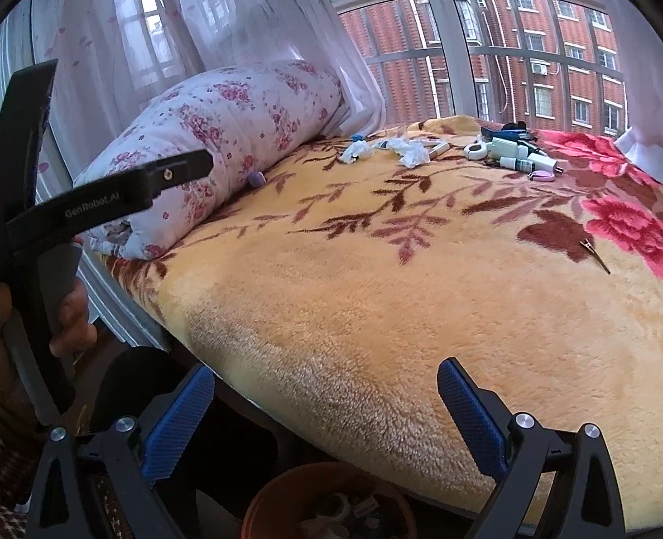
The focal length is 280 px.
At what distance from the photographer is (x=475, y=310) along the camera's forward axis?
17.1 cm

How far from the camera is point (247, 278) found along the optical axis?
26.8 cm

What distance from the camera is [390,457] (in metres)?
0.125

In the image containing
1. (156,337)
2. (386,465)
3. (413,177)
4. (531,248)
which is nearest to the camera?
(386,465)

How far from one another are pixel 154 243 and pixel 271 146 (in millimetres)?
323

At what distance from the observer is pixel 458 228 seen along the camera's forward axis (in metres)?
0.286

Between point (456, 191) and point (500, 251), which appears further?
point (456, 191)

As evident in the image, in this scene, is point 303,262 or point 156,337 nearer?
point 303,262

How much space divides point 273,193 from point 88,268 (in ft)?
2.796

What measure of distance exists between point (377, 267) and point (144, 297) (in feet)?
1.072

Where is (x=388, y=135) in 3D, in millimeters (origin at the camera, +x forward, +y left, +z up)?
(629, -143, 336)

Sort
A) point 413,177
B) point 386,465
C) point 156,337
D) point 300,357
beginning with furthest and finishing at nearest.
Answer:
point 156,337
point 413,177
point 300,357
point 386,465

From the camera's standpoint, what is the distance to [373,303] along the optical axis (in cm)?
19.8

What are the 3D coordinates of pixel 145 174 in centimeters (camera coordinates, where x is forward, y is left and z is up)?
(9.4, 7.8, 4.2)

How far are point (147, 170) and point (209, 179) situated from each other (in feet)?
1.241

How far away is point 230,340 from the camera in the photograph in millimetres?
215

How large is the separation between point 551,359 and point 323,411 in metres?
0.146

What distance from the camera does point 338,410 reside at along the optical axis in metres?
0.152

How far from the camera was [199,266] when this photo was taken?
31.3 centimetres

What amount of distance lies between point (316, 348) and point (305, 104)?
0.604 m

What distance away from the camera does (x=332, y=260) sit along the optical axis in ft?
0.877

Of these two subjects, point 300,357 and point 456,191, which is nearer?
point 300,357

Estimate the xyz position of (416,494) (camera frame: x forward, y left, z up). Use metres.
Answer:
(0.119, -0.052, -0.132)
